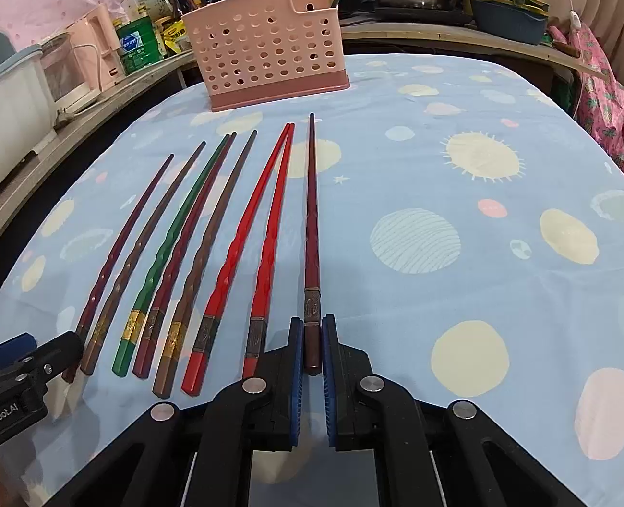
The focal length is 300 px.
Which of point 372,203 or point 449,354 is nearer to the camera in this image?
point 449,354

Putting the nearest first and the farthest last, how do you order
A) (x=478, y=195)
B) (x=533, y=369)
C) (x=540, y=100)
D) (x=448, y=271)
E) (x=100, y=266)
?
(x=533, y=369), (x=448, y=271), (x=478, y=195), (x=100, y=266), (x=540, y=100)

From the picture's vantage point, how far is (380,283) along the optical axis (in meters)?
0.140

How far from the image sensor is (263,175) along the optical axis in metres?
0.213

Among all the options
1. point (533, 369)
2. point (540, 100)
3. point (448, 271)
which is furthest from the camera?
point (540, 100)

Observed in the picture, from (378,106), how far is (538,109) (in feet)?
0.658

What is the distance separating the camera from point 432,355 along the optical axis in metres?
0.112

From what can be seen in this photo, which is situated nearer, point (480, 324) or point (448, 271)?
point (480, 324)

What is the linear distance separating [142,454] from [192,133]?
0.341 meters

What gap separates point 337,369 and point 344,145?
19.2 centimetres

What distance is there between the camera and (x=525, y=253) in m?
0.132

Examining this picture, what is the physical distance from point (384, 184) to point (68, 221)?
33.0cm

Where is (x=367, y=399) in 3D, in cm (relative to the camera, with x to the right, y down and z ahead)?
(1.4, 3.6, 6.6)

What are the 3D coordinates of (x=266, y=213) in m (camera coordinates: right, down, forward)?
(-0.029, -0.025, 0.189)

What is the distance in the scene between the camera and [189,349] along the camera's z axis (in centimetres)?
13.4

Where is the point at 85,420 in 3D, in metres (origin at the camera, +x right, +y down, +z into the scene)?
(-0.127, 0.093, 0.110)

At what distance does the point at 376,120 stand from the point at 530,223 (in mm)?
163

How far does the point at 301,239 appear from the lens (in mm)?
168

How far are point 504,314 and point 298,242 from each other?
114 mm

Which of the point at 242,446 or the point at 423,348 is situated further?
the point at 423,348

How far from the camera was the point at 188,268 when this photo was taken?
0.169m

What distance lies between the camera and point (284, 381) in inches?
2.99

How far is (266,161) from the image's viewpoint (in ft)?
0.759
